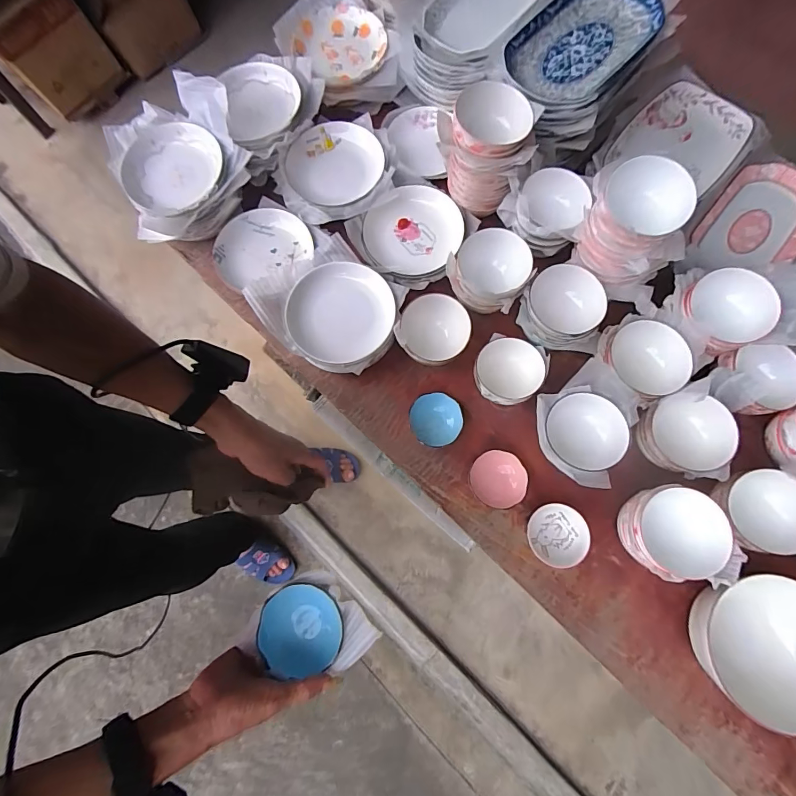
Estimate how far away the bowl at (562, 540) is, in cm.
67.4
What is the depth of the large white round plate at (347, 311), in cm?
74.3
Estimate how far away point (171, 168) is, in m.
0.78
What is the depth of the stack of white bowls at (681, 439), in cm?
65.6
